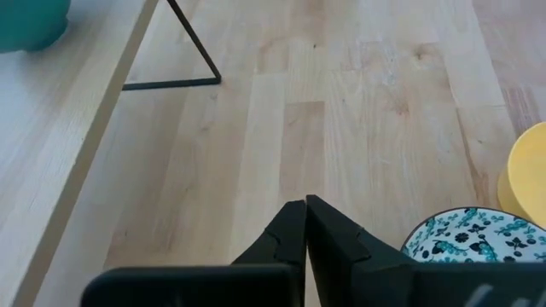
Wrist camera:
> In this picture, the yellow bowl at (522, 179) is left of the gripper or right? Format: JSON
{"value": "right"}
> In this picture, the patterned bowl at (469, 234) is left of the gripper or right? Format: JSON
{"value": "right"}
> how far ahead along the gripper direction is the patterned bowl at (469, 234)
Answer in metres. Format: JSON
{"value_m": 0.091}
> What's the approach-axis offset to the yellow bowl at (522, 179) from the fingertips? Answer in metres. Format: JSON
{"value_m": 0.119}
